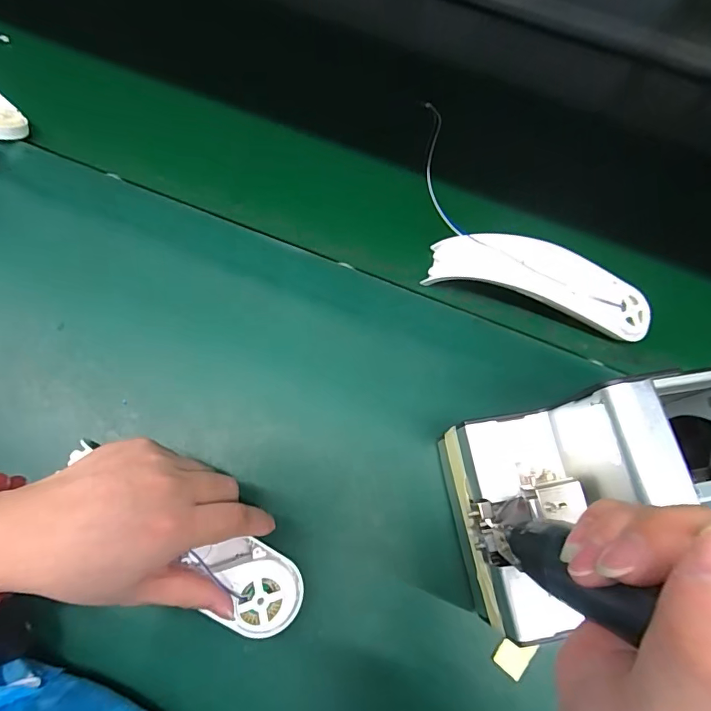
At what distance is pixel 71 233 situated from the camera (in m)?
0.40

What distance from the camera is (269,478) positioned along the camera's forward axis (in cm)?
34.1

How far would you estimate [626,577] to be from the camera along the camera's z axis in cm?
13.1

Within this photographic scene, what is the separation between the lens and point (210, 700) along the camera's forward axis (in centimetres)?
29.6

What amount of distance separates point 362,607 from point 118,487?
0.610ft

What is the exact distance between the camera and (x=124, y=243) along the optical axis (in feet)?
1.33

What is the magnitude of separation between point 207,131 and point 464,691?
21.41 inches

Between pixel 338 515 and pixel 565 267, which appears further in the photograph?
pixel 565 267

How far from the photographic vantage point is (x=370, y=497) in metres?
0.34

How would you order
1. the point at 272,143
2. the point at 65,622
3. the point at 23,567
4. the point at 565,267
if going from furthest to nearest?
1. the point at 272,143
2. the point at 565,267
3. the point at 65,622
4. the point at 23,567

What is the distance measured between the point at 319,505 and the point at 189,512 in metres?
0.11

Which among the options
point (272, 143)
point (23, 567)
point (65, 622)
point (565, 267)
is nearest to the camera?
point (23, 567)

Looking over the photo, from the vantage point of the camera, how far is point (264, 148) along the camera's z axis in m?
0.46

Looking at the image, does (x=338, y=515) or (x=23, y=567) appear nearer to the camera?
(x=23, y=567)

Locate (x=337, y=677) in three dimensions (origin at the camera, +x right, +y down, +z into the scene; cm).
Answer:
(-1.3, 22.3, 30.4)

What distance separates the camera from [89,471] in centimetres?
25.8

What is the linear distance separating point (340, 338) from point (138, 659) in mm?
272

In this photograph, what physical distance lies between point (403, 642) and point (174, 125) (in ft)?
1.73

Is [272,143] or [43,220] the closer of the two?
[43,220]

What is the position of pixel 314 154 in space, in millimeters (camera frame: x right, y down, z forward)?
(-43, -210, 457)

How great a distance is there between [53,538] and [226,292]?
0.23 m

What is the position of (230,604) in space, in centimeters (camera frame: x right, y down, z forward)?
(-7.7, 15.3, 26.9)

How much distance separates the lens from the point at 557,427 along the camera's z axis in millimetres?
278
